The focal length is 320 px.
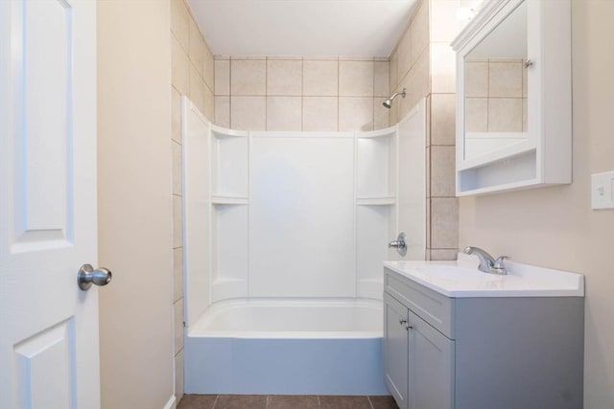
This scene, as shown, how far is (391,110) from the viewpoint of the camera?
274 cm

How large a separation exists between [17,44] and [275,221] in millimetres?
2224

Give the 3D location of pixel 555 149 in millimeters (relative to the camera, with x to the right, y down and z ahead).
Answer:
(864, -190, 1128)

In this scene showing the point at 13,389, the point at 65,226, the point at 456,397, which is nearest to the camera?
the point at 13,389

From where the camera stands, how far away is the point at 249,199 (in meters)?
2.77

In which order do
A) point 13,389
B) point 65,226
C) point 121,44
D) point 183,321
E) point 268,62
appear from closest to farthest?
point 13,389 → point 65,226 → point 121,44 → point 183,321 → point 268,62

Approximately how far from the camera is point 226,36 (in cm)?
247

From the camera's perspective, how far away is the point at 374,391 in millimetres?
1958

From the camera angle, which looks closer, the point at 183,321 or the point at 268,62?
the point at 183,321

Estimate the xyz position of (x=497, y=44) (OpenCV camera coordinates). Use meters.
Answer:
(0.83, -0.70, 1.42)

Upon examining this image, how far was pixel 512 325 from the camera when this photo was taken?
1083 millimetres

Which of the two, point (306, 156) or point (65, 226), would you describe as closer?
point (65, 226)

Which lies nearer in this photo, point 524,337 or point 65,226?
point 65,226

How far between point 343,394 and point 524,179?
155 cm

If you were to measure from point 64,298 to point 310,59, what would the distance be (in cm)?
256

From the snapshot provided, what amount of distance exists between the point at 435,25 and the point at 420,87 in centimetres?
34

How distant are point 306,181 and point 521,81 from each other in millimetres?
1757

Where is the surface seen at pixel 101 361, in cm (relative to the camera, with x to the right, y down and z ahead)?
(-73, 56, 115)

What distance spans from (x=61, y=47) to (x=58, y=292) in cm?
57

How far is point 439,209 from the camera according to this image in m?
1.88

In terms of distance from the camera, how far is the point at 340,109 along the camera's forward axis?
2.81 m

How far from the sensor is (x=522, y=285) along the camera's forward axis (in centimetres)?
116

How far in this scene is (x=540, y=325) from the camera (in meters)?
1.08
